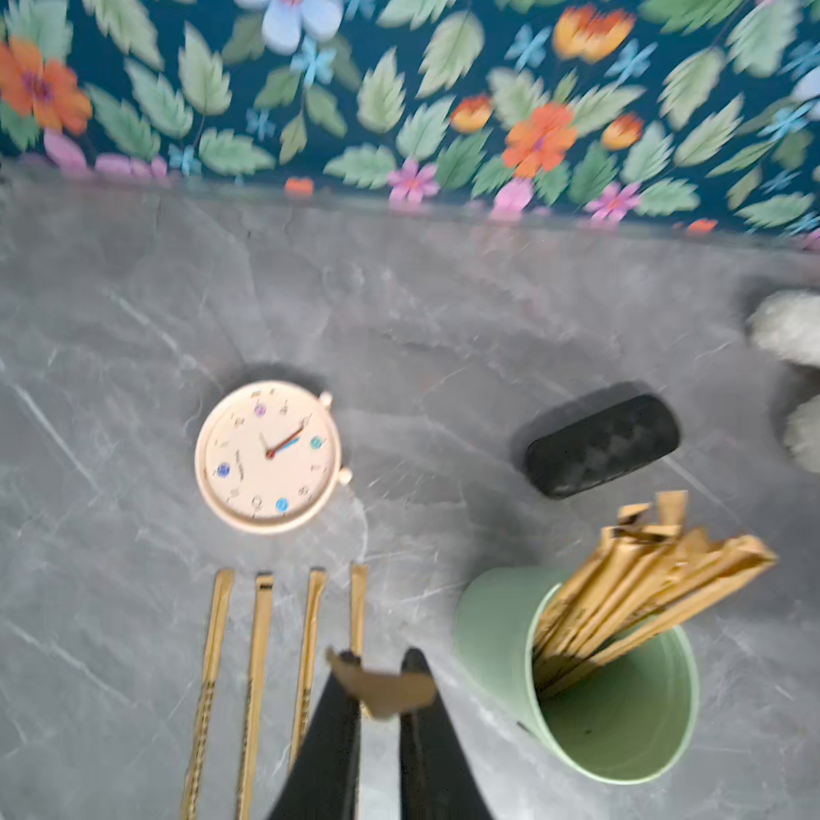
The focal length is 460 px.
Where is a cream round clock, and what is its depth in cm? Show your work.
Position in the image: (269, 471)
Edge pixels: (251, 384), (286, 530)
Span in pixels = sqrt((286 - 251)**2 + (530 - 384)**2) = 150 px
Physical span ~ 12.6 cm
Distance from the camera = focal length * physical span / span in pixels = 460 * 12.6 / 150 = 38.6 cm
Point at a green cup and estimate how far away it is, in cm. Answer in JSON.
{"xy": [616, 727], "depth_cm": 29.6}
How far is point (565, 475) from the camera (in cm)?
42.4
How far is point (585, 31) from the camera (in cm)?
38.7
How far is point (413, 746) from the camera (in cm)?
7.1
